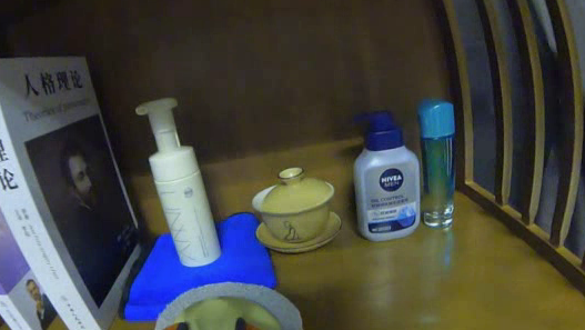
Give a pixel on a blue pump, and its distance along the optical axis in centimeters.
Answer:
(387, 185), 33.2 centimeters

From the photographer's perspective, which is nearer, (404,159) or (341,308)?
(341,308)

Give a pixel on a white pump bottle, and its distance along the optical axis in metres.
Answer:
(181, 196), 0.311 metres

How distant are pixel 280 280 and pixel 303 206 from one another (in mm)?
81

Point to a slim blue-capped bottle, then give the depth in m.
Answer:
[439, 166], 0.339 m

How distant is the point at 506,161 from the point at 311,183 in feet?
0.661

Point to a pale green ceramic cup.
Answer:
(217, 313)

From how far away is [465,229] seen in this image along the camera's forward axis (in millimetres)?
346

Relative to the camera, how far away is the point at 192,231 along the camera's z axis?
0.320 meters

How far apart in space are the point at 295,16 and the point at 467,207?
12.22 inches

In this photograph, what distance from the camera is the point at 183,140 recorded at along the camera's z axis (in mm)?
403

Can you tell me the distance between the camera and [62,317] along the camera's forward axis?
0.234 meters

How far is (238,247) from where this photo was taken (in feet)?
1.124

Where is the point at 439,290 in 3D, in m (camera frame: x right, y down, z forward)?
(0.124, 0.113, 0.265)

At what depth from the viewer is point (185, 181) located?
0.310 metres

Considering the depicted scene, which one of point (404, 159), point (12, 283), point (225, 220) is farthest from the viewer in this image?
point (225, 220)

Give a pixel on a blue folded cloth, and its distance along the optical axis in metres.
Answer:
[243, 268], 0.301 metres

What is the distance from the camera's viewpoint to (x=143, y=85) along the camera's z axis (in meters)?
0.380

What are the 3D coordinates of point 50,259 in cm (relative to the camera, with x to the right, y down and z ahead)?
(-17.5, 8.0, 21.6)

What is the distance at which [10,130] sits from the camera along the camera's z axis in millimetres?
191

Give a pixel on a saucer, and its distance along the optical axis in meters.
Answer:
(301, 246), 0.345 meters

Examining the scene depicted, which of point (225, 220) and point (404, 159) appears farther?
point (225, 220)

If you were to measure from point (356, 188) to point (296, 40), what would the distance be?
191mm
